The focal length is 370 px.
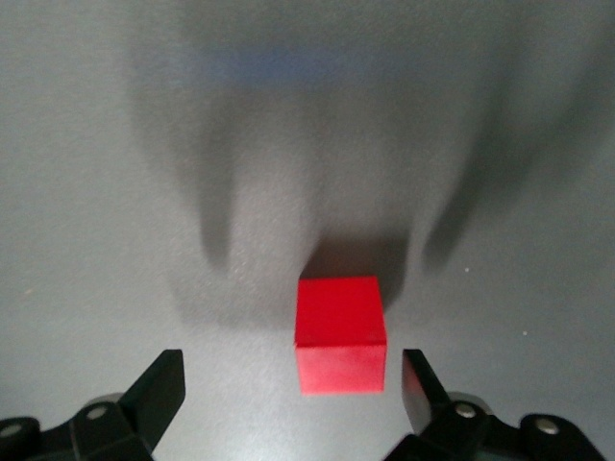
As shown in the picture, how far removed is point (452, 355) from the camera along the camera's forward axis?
0.658 ft

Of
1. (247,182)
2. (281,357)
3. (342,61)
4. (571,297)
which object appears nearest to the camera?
(342,61)

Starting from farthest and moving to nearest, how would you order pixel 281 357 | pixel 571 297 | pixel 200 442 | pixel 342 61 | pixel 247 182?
1. pixel 200 442
2. pixel 281 357
3. pixel 571 297
4. pixel 247 182
5. pixel 342 61

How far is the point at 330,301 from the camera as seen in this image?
157 mm

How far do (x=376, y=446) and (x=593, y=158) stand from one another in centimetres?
23.0

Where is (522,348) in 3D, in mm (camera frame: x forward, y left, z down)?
(196, -113, 62)

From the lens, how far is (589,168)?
13.4 centimetres

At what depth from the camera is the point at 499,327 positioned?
18.6cm

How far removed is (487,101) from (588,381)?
18.7 cm

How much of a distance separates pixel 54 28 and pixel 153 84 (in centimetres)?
3.1

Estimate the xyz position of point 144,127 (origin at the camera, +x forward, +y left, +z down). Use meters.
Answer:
(0.130, 0.058, -0.037)

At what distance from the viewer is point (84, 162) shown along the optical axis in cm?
13.9

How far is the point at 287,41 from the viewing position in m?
0.113

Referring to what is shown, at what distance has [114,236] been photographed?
0.522ft

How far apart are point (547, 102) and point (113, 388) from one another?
0.877ft

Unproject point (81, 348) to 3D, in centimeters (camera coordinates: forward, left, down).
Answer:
(20.6, 12.8, 6.5)

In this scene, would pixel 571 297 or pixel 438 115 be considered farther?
pixel 571 297

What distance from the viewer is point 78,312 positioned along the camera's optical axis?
18.9cm

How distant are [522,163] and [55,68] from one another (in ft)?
0.534

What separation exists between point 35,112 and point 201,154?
0.058 meters

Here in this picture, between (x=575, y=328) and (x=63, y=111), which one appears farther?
(x=575, y=328)

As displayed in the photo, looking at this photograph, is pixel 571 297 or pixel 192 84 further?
pixel 571 297

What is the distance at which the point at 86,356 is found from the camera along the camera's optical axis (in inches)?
8.31
